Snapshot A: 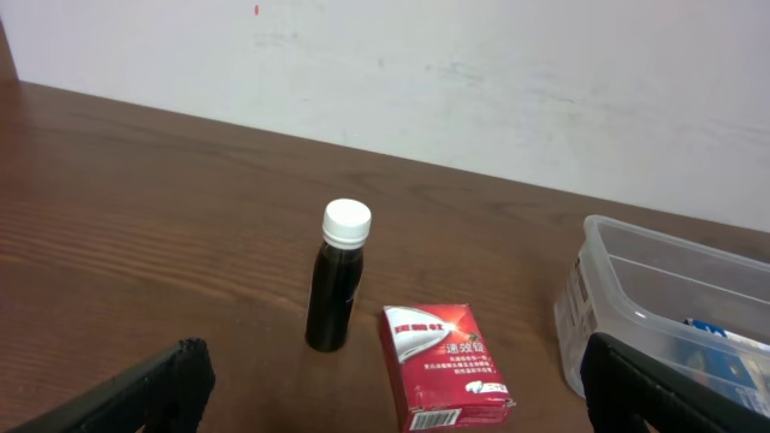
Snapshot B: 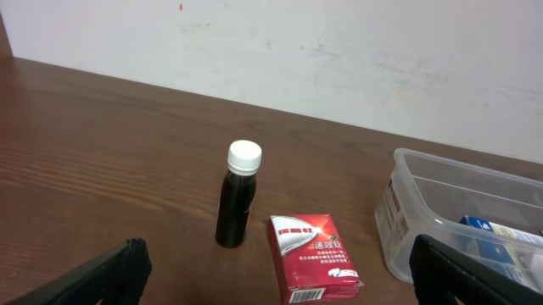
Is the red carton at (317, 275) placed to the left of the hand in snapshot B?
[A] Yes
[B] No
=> B
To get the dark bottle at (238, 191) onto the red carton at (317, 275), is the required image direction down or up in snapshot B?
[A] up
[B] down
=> B
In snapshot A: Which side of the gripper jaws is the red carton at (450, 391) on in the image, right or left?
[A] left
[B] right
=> B
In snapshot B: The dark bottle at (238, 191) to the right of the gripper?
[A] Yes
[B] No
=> B
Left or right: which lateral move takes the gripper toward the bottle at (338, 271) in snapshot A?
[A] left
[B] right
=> A
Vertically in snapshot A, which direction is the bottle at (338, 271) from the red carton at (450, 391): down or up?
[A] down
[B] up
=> B
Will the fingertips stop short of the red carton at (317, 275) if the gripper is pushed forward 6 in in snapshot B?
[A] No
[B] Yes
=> A
